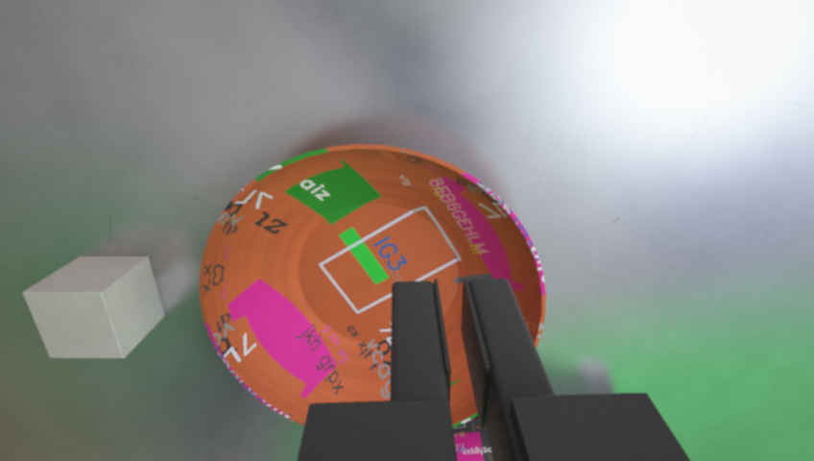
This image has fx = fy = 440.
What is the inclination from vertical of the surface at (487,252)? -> 50°
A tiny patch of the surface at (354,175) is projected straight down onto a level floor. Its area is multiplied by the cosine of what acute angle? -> 42°
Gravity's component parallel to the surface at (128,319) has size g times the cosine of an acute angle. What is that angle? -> 0°
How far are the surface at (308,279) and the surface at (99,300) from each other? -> 8 centimeters
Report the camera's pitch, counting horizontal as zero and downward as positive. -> 67°
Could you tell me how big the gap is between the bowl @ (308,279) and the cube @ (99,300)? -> 4 centimeters
